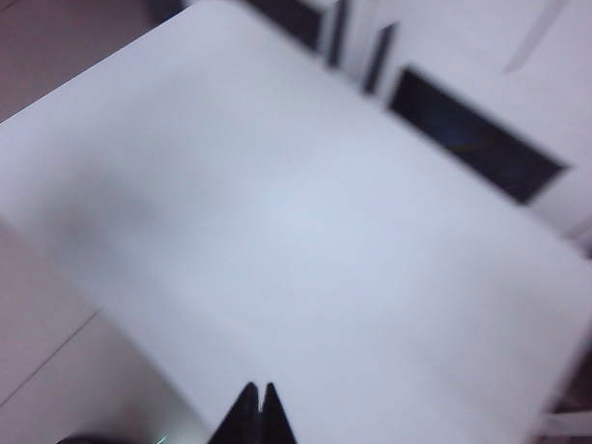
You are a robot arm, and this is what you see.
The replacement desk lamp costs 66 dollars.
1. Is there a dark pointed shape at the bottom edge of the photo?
Yes, there is
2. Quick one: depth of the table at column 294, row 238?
54.1 cm
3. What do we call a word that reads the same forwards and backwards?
A palindrome
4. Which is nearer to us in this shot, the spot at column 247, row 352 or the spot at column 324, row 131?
The spot at column 247, row 352
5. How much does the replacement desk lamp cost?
66 dollars
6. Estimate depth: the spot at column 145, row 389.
117.2 cm
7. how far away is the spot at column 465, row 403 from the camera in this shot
47.2 cm
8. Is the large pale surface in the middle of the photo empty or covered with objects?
Empty
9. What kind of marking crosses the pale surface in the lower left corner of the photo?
A thin dark line
